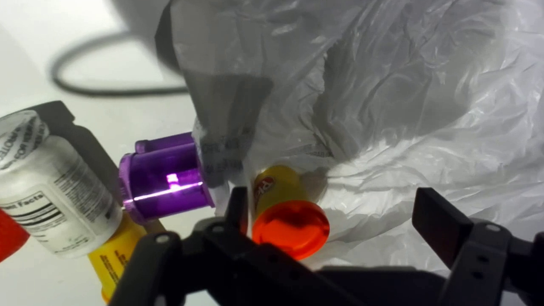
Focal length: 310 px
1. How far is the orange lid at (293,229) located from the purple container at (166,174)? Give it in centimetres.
approximately 9 cm
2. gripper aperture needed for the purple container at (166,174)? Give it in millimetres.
approximately 46 mm
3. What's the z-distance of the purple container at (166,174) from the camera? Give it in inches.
approximately 7 in
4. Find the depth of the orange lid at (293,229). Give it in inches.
approximately 8 in
